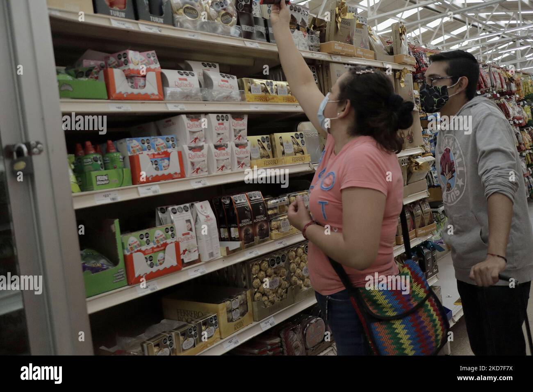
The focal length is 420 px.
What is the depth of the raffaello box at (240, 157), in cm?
225.2
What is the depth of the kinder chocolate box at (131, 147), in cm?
181.2
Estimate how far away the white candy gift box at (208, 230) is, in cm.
203.9
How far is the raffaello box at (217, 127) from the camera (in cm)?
212.3
